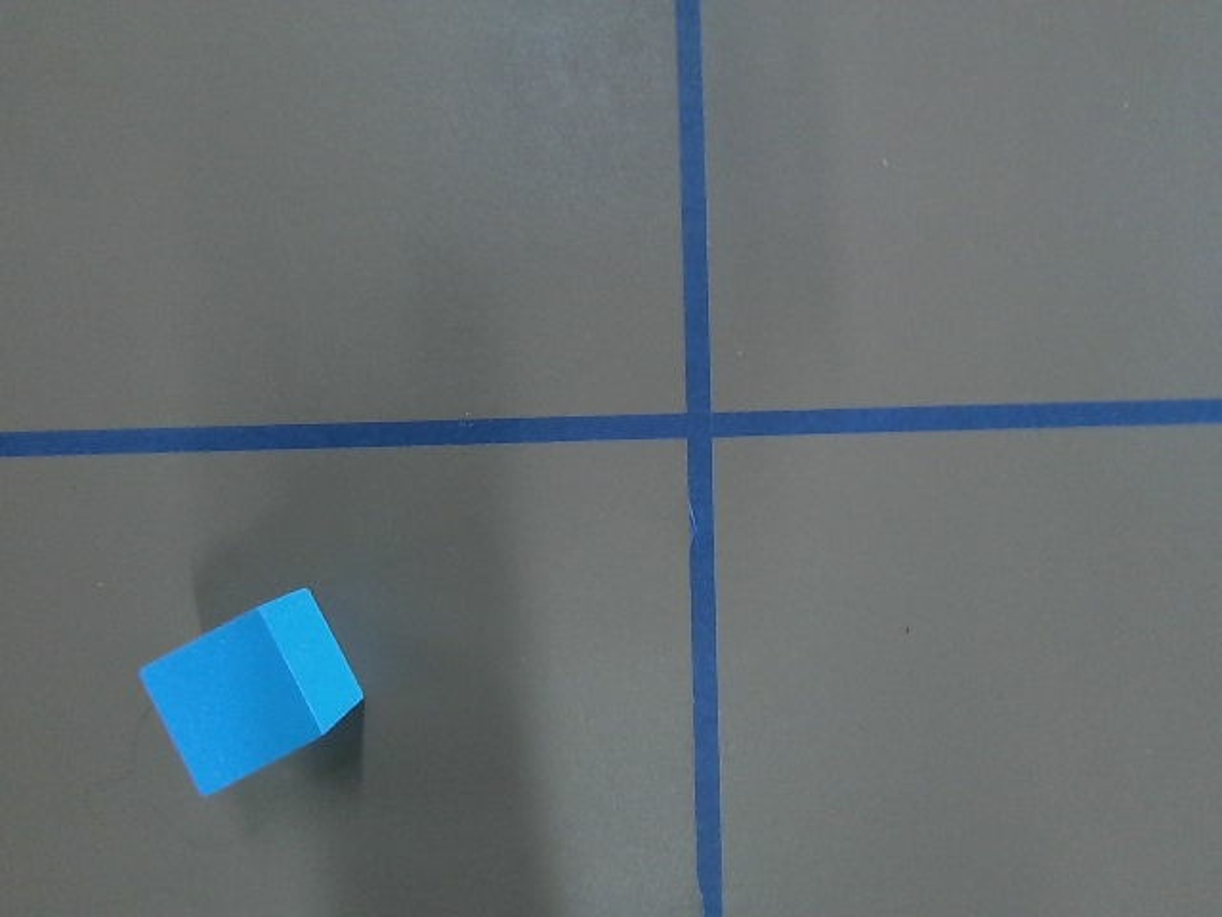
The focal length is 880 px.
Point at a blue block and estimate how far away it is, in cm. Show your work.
Pixel: (243, 696)
Endpoints: (171, 733), (339, 645)
Size in the image = √((339 − 171)² + (733 − 645)²) = 190 px
Physical size ≈ 6.7 cm
Distance from the camera = focal length × physical size ÷ size in the image = 880 × 6.7 ÷ 190 = 31.0 cm
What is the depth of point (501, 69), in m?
0.361
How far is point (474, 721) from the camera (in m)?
0.356
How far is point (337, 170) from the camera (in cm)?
36.0
